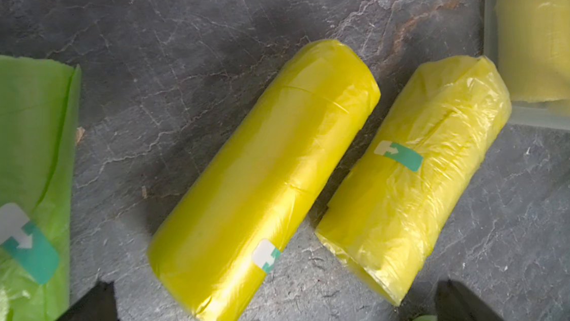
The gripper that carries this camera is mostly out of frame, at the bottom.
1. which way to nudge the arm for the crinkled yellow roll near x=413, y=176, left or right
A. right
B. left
A
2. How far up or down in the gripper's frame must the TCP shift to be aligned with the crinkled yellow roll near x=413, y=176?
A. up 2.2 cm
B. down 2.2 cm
B
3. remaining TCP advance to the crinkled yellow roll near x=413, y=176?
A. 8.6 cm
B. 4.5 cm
A
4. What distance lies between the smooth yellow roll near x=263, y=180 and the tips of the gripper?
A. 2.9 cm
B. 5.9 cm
B
